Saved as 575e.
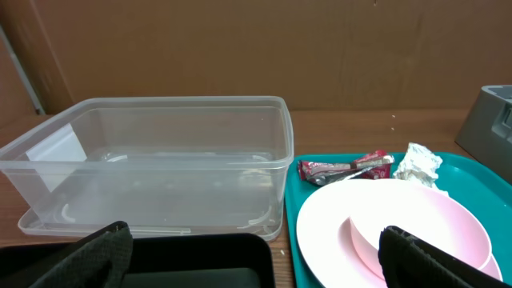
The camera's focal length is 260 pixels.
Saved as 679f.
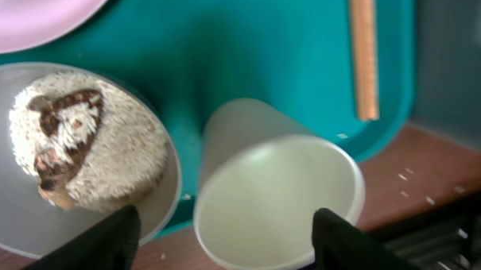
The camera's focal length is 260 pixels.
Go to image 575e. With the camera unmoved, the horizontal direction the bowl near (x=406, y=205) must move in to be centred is left.
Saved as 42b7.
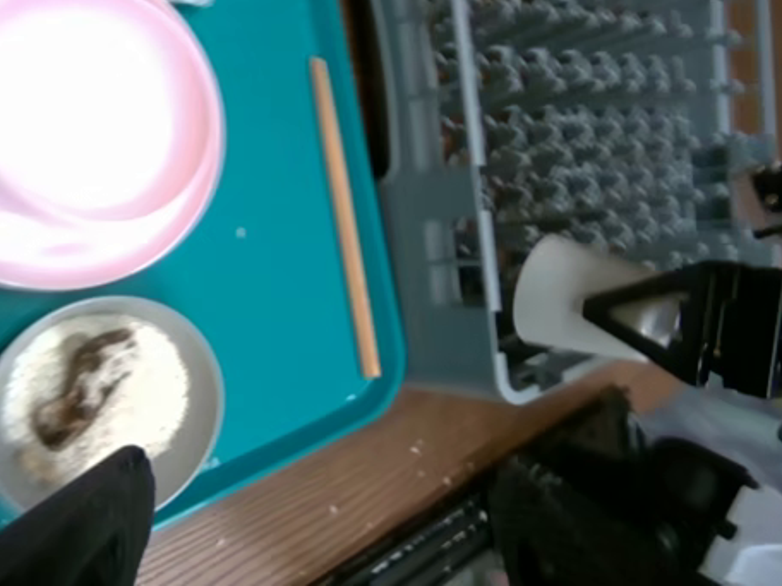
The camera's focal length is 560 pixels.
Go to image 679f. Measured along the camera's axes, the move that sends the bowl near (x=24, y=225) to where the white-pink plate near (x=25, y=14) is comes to 2.3 cm to the right, 11.8 cm up and 2.8 cm back.
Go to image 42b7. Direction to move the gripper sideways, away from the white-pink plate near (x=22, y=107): right.
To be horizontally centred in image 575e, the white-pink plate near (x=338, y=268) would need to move left.
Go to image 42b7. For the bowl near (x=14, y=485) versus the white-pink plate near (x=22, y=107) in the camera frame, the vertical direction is down.
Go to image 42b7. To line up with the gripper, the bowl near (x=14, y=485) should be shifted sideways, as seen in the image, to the right.
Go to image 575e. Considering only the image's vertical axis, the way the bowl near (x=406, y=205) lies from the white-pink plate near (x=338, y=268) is up.
